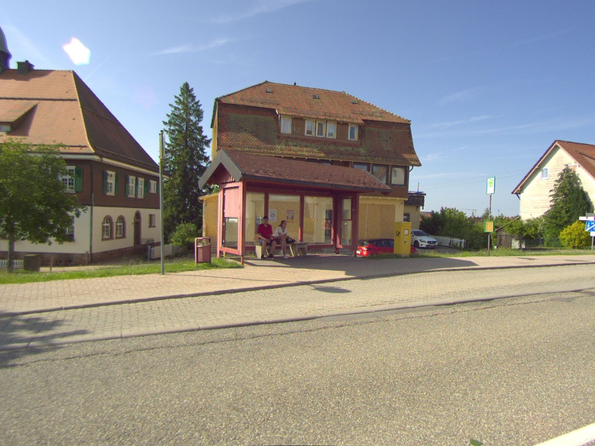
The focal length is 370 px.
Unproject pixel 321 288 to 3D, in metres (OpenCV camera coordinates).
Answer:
(0.55, 1.40, 8.14)

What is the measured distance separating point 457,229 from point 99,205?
30.6 metres

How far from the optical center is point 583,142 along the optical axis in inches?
1686

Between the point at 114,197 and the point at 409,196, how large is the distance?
1057 inches

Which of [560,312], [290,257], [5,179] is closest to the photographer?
[560,312]

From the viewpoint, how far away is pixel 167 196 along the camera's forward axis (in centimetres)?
5152

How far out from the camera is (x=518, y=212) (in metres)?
45.8

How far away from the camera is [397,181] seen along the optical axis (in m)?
28.9

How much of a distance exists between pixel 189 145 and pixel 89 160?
27.7 meters

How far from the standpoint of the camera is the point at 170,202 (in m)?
56.3

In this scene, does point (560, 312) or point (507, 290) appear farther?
point (507, 290)

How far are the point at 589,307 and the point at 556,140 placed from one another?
139ft

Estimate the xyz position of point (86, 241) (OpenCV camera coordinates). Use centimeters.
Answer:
(-1604, 132, 2795)

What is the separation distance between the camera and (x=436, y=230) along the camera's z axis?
34142 millimetres

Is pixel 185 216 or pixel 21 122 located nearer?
pixel 21 122

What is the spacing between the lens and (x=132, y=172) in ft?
114

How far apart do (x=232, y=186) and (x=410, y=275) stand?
5683mm

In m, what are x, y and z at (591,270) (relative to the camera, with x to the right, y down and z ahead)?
(9.93, 1.54, 12.32)

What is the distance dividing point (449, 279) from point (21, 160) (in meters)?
24.3

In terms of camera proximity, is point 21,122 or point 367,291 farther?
point 21,122

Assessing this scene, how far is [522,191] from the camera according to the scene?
1787 inches

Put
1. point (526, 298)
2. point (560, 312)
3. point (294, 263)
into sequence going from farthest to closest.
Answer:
point (294, 263), point (526, 298), point (560, 312)

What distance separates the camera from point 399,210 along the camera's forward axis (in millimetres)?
29620
